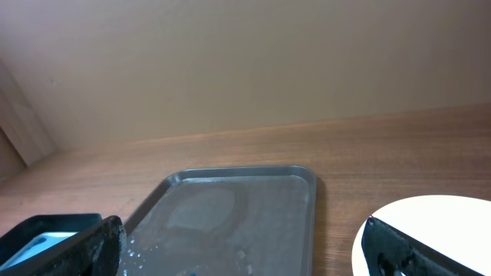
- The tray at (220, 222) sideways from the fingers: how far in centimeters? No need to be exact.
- left by 4 cm
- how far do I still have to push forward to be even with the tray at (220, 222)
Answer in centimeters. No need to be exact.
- roughly 21 cm
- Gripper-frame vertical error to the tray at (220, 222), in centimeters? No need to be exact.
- down by 20 cm
